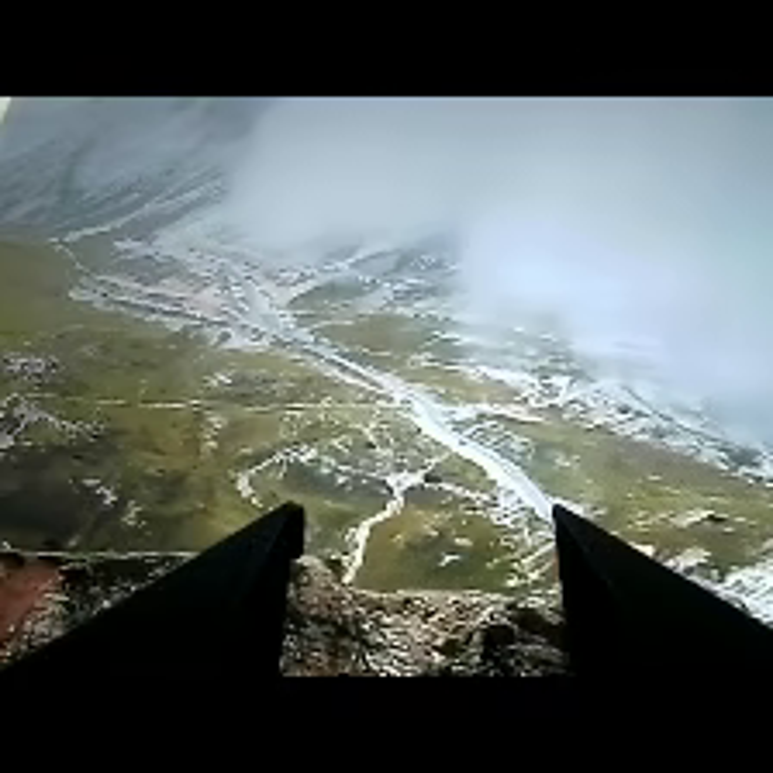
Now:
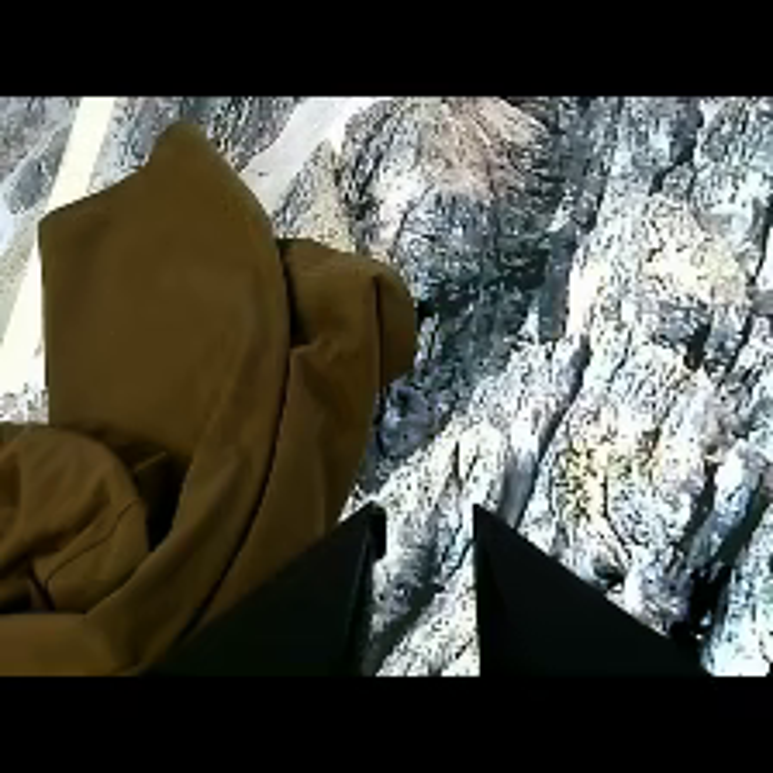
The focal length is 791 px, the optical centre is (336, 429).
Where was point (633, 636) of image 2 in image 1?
on the gripper
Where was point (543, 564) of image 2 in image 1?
on the gripper
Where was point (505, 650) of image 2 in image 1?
on the gripper
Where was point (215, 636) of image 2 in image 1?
on the gripper
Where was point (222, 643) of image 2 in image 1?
on the gripper
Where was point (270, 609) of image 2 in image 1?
on the gripper
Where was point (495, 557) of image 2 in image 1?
on the gripper
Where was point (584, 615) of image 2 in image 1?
on the gripper
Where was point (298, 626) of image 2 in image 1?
on the gripper
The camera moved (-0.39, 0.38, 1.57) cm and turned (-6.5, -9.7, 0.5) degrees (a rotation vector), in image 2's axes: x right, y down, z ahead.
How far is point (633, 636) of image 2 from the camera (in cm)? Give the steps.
Same point in image 1: it moves with the camera, so can't triangulate
Depth by eye: about 10.9 cm
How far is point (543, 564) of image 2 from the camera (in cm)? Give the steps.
Same point in image 1: it moves with the camera, so can't triangulate
Depth by eye: about 13.0 cm
